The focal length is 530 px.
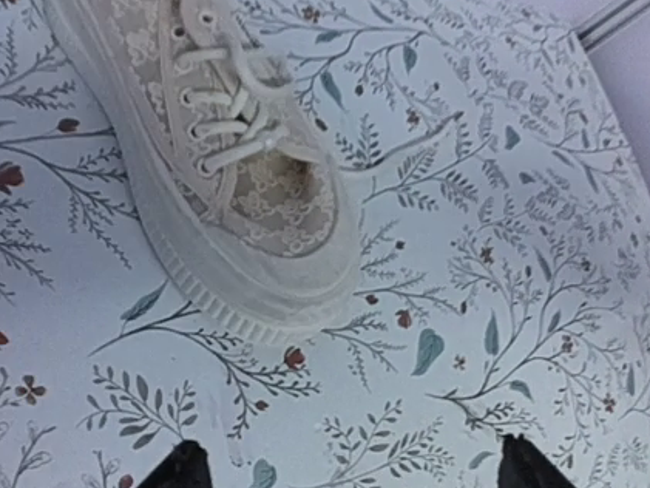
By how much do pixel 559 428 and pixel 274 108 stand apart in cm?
30.1

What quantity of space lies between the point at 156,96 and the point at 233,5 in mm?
145

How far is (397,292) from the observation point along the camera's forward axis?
1.021ft

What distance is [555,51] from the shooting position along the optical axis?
564 mm

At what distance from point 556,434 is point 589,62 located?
50.4 cm

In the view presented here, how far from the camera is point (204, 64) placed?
216mm

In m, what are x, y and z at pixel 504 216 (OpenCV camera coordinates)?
(0.139, -0.020, 0.392)

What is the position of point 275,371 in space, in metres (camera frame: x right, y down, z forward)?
(-0.025, 0.063, 0.255)

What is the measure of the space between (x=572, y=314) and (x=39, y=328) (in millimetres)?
380

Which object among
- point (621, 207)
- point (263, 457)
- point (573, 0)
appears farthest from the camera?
point (573, 0)

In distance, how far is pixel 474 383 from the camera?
0.319 meters

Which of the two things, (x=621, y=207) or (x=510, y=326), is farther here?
(x=621, y=207)

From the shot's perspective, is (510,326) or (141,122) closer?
(141,122)

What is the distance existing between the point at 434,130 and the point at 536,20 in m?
0.317

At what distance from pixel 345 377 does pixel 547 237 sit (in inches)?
9.33

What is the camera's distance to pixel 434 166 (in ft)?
1.206

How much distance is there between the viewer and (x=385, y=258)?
1.036 feet

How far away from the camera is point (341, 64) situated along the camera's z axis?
354 millimetres

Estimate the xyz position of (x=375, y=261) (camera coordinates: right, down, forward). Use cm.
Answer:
(3.0, 1.1, 31.1)

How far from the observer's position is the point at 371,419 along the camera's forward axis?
0.273 m

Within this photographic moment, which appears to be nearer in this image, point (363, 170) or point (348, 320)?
point (348, 320)

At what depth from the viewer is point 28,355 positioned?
19.7cm

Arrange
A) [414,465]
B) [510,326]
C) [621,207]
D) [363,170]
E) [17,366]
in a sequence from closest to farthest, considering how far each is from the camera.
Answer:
[17,366], [414,465], [363,170], [510,326], [621,207]
